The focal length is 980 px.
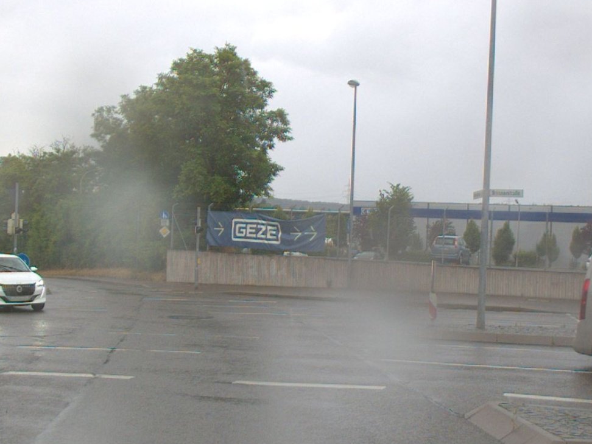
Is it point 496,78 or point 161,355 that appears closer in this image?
point 161,355

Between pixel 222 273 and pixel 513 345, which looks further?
pixel 222 273

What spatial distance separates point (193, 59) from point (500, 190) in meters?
30.5

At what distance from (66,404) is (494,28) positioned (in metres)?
13.1

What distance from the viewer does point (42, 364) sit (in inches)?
531

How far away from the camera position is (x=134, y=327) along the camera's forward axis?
1987 cm

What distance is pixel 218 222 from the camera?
147 feet

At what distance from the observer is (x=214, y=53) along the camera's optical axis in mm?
50400

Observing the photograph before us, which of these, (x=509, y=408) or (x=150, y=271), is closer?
(x=509, y=408)

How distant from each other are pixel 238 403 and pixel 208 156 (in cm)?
3950

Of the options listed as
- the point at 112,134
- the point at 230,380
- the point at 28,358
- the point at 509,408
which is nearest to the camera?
the point at 509,408

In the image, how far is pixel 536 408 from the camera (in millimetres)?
8973

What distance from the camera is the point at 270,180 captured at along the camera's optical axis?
2074 inches

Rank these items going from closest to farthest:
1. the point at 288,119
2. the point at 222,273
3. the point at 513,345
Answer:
the point at 513,345 → the point at 222,273 → the point at 288,119

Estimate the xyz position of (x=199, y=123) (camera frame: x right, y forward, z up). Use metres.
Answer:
(-4.66, 47.53, 4.55)

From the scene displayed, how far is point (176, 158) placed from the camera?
50.2 meters

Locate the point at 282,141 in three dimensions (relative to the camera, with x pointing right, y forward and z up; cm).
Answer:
(-68, 5085, 394)

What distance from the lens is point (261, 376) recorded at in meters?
12.1

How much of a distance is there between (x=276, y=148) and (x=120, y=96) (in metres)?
11.1

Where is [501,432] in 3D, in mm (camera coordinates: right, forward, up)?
(1735, 8305, -1697)

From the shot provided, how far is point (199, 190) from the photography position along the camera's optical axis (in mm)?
47810

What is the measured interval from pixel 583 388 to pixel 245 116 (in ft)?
133

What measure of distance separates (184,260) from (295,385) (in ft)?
115
